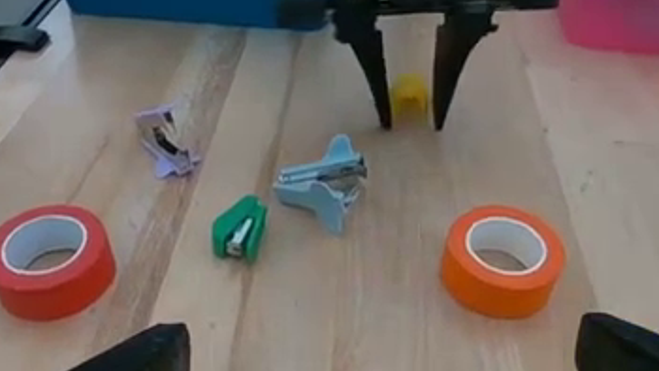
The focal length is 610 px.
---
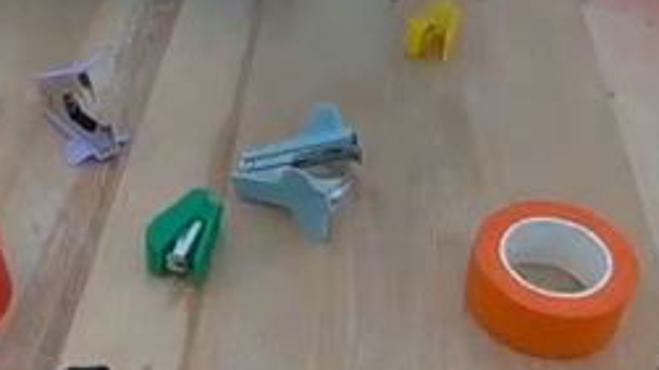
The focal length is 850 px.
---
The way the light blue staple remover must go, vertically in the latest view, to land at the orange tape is down.
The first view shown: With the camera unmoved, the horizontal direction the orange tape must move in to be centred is left.
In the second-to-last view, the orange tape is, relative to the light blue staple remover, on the right.
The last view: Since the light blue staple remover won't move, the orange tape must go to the left in the image to meet it.
